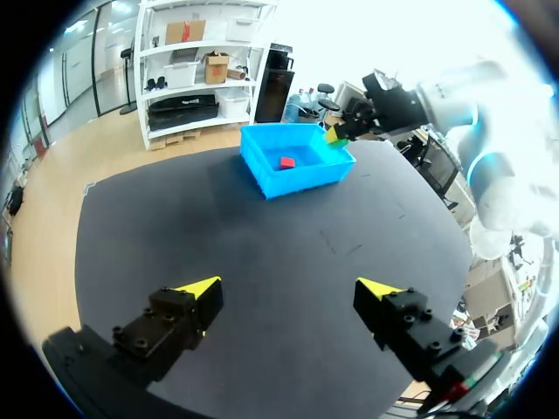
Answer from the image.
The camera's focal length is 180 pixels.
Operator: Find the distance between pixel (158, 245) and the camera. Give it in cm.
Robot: 24.2
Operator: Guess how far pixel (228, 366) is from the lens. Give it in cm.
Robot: 17.1
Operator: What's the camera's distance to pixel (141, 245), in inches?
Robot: 9.1
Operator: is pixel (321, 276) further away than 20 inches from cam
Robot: No
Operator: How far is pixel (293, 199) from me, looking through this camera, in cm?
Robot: 37.2
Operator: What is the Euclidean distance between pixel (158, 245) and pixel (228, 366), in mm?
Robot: 212
